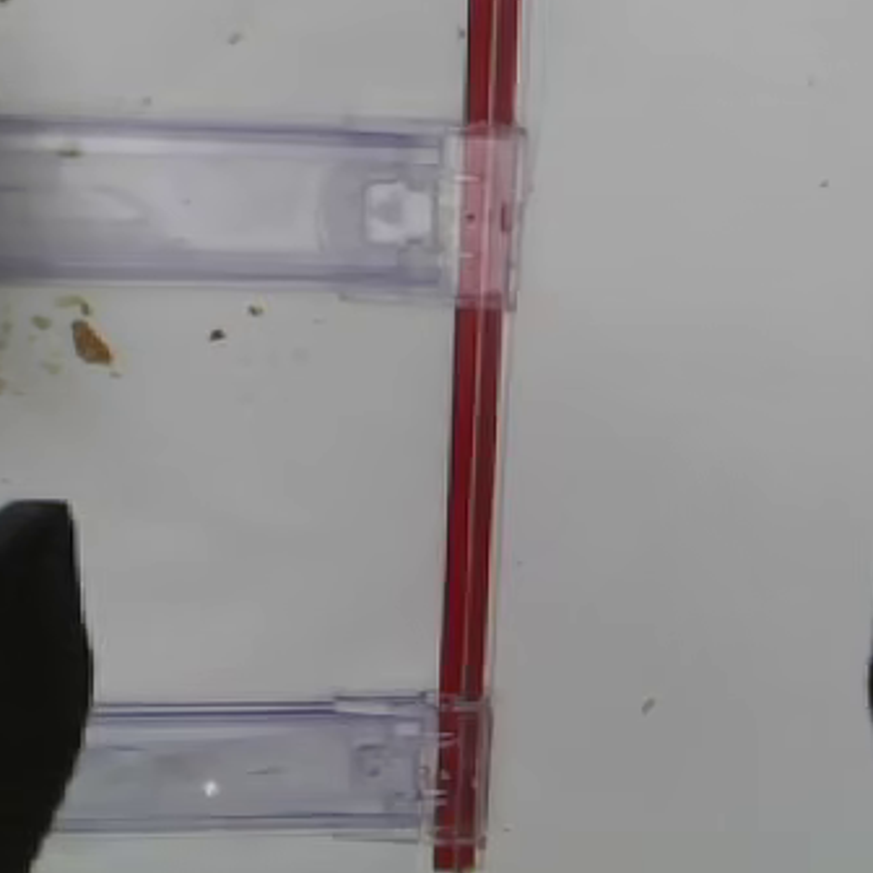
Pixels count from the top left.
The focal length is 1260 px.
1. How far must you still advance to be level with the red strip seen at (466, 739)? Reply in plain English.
Counting only the direction the gripper points, the red strip seen at (466, 739) is ahead of the jaw tips by 13.9 centimeters.
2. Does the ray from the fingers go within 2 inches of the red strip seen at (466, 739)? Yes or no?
No
